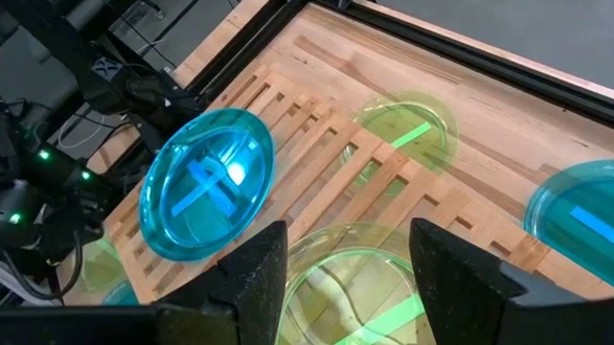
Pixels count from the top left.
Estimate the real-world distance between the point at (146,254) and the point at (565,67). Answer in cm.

I get 160.6 cm.

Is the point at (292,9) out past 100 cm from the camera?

No

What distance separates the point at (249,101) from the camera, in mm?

It's 372 mm away.

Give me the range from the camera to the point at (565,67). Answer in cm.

About 130.6 cm from the camera.

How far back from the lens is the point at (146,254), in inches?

Somewhere near 13.3 in.

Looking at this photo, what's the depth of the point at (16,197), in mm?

Maybe 401 mm.

